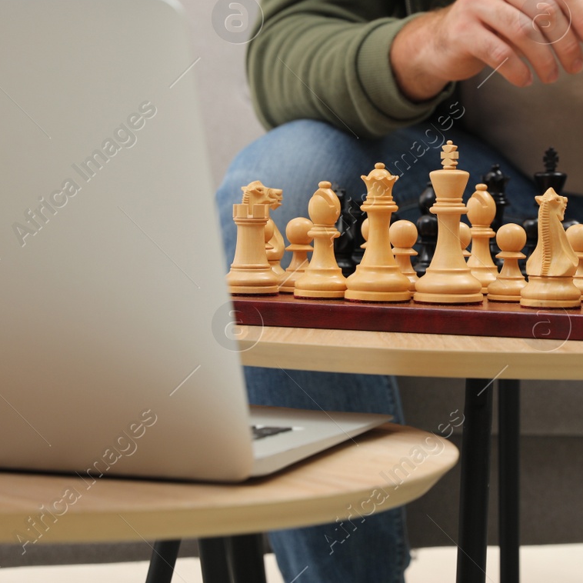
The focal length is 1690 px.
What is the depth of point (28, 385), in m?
0.766
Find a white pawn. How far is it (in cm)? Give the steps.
Pixel: (510, 263)
Edge pixels: (505, 300), (514, 224)
Size in pixels = √((514 - 505)² + (300 - 224)²) = 77 px
True size ≈ 4.8 cm
Depth = focal length × true size / size in pixels = 1690 × 4.8 / 77 = 105.4 cm
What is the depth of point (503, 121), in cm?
152.2
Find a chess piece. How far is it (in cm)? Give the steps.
Pixel: (448, 244)
Edge pixels: (448, 303), (450, 141)
Size in pixels = √((450 - 448)² + (303 - 141)²) = 162 px
True size ≈ 9.9 cm
Depth = focal length × true size / size in pixels = 1690 × 9.9 / 162 = 103.3 cm
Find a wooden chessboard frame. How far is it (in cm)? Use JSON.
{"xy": [502, 318], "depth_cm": 96.6}
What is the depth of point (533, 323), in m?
0.957
